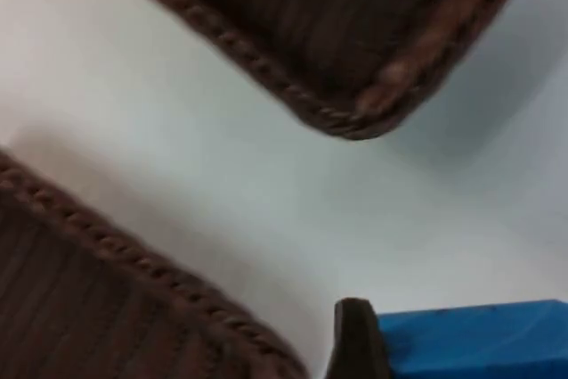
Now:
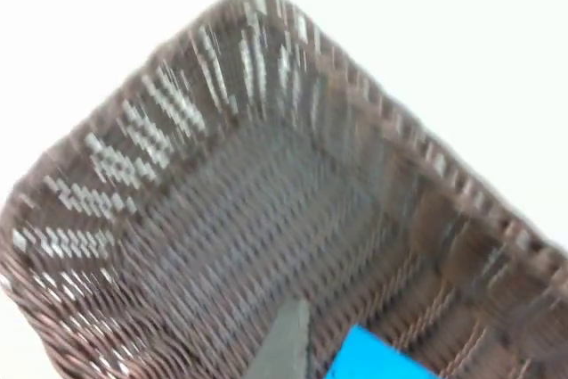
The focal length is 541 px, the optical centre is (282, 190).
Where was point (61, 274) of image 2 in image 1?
out of view
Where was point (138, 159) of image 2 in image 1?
out of view
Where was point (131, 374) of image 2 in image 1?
out of view
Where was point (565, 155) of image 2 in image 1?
[230, 162]
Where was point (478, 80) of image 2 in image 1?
[152, 112]
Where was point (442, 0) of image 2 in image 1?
[109, 45]
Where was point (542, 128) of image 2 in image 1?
[209, 143]
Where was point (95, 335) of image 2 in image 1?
out of view
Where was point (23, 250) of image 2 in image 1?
out of view
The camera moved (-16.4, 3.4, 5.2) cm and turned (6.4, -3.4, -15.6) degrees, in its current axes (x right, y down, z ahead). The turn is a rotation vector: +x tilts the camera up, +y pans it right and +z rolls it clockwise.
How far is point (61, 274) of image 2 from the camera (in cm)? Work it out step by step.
Same point in image 1: out of view, so can't triangulate
Depth ≈ 27.5 cm
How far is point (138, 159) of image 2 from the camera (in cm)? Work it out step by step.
Same point in image 1: out of view, so can't triangulate
Depth ≈ 29.2 cm
